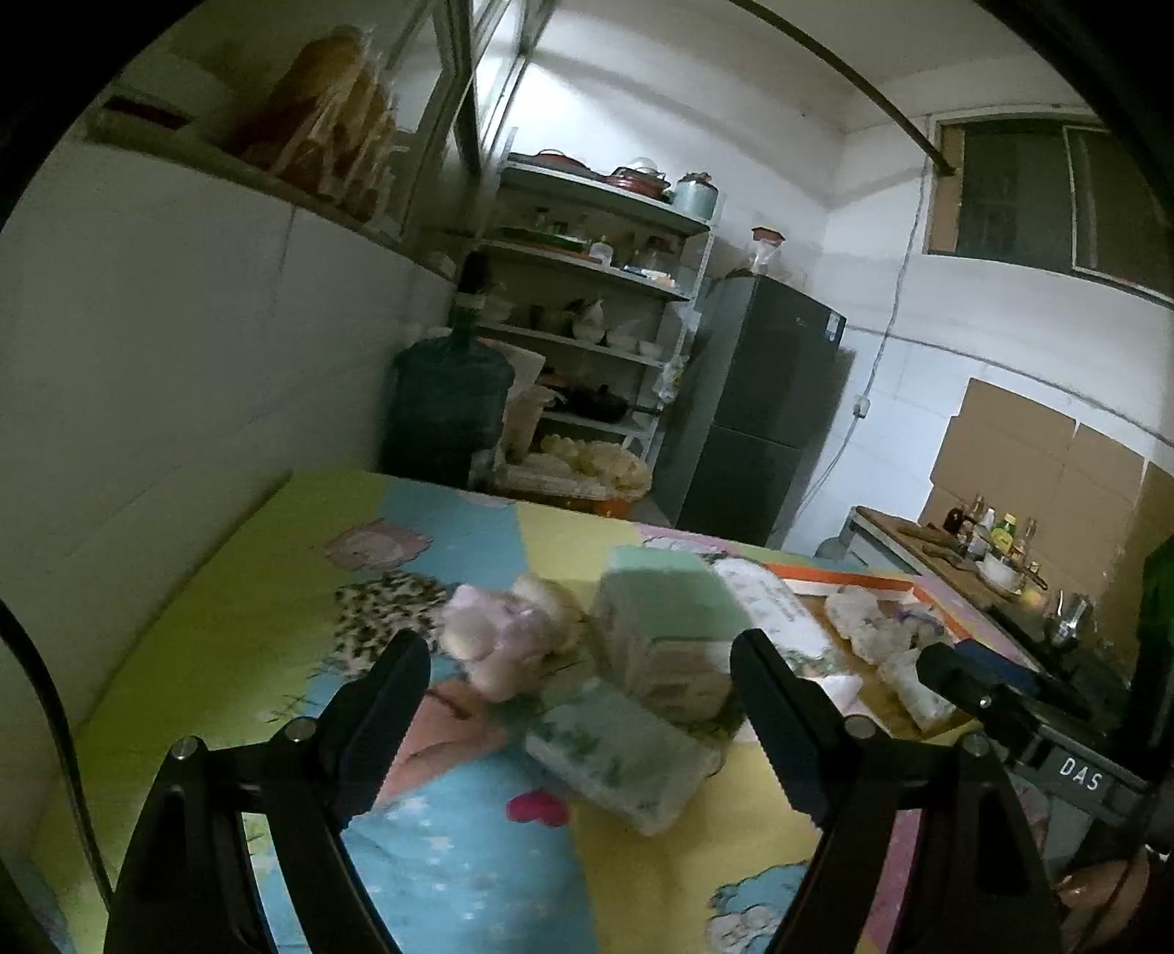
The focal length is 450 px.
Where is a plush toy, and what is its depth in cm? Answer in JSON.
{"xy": [499, 637], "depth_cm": 20.5}
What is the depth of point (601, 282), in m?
1.990
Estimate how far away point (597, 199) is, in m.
1.739
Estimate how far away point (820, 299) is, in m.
2.199
